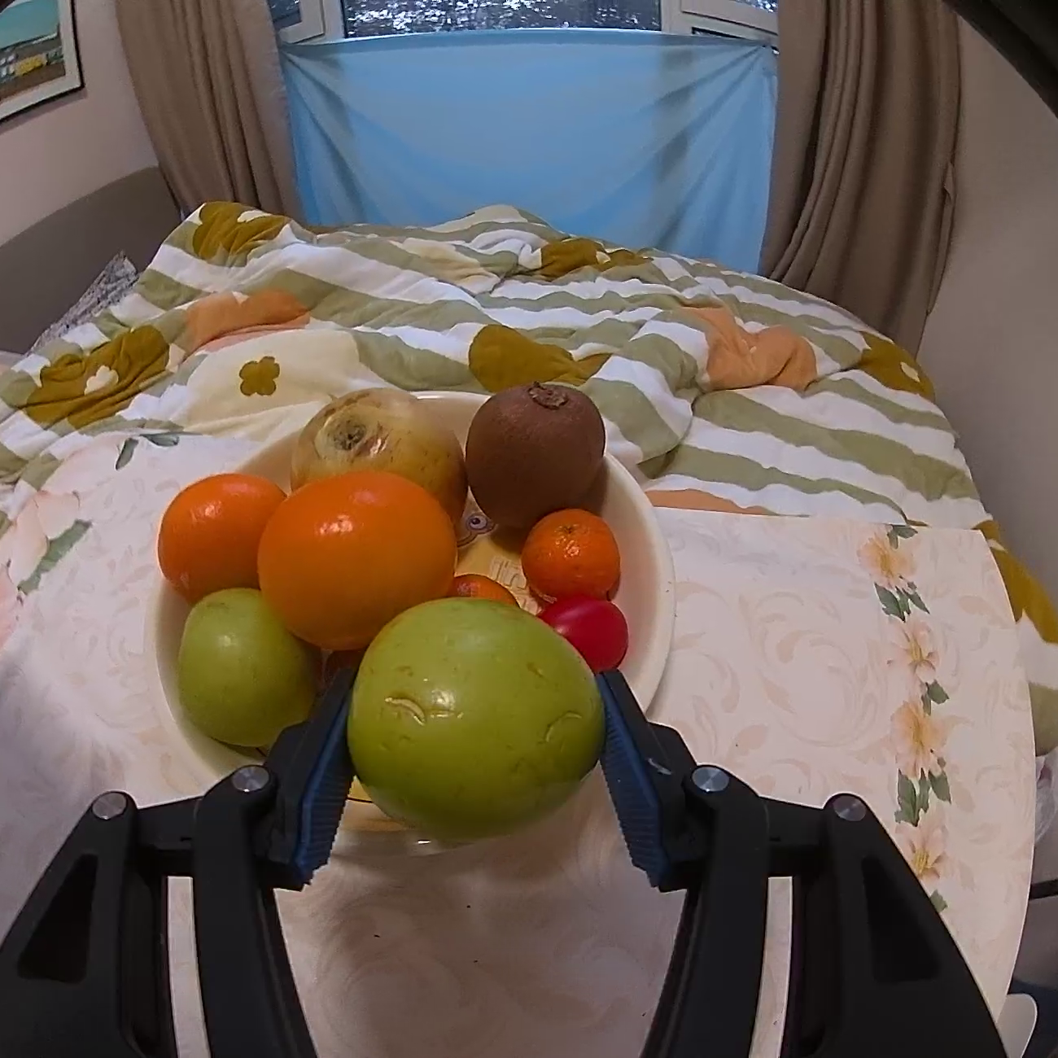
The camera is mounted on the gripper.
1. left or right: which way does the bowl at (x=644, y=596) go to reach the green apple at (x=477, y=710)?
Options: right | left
left
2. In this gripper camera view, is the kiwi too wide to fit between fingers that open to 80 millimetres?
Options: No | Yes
No
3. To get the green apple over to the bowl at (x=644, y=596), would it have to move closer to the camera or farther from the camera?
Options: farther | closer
farther
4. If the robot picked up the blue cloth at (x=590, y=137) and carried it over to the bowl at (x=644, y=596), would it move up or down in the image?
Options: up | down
down
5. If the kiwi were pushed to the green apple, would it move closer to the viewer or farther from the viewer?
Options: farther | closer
closer
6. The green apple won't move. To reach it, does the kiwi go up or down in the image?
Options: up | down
down
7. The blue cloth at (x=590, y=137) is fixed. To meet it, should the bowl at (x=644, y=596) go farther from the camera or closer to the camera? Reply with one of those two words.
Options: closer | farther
farther
